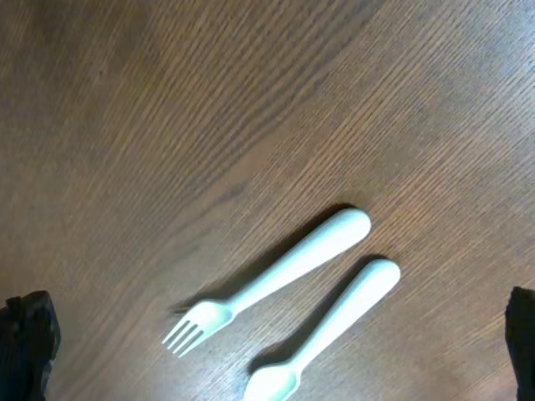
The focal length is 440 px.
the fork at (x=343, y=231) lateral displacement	4.0 centimeters right
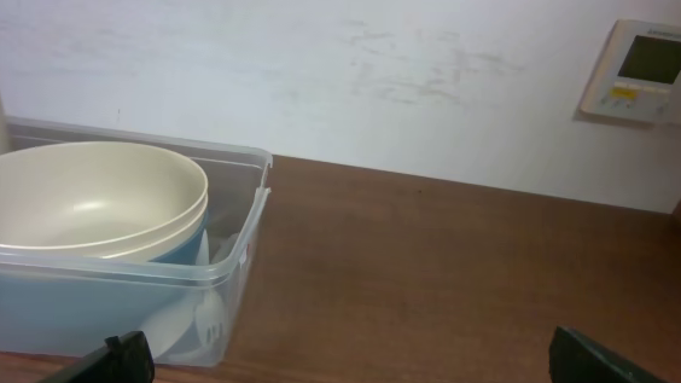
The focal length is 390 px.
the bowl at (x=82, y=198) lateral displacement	23.4 centimeters left
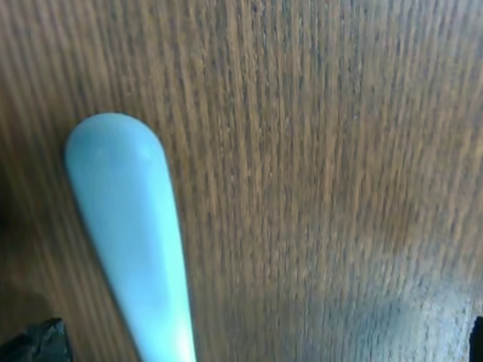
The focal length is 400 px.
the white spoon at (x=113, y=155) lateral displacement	3.1 centimeters left
